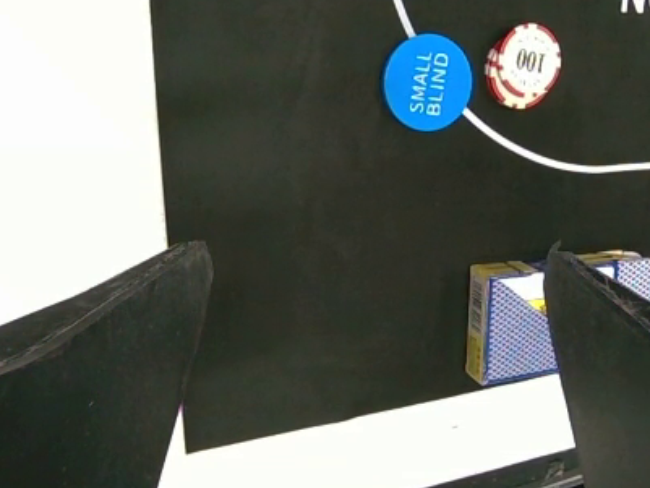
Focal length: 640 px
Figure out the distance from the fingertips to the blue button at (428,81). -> The blue button at (428,81) is 19.7 cm away.
